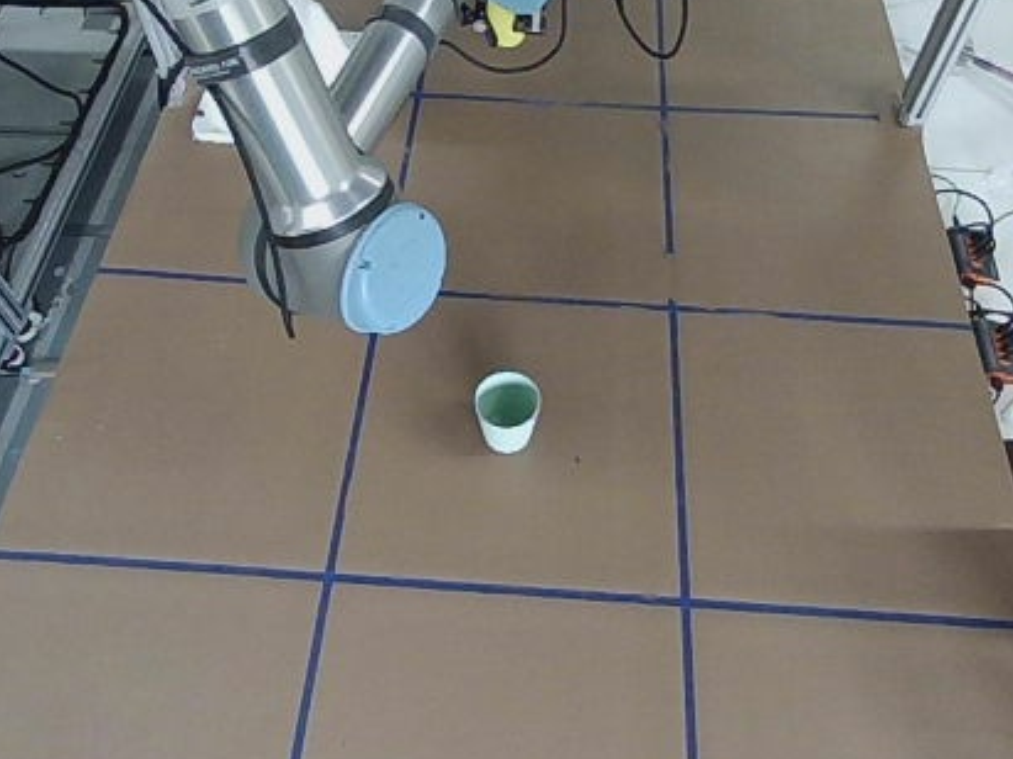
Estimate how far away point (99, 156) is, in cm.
250.6
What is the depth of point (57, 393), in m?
1.153
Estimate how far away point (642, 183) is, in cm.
136.6
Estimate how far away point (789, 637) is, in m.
0.985
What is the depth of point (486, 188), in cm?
136.5
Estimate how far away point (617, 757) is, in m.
0.915
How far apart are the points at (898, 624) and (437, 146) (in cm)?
90.6
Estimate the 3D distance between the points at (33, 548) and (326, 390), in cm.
37.6
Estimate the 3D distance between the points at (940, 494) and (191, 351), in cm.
95.3
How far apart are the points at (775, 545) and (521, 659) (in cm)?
32.0
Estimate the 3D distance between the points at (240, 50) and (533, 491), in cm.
61.9
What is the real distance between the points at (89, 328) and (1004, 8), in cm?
175.2
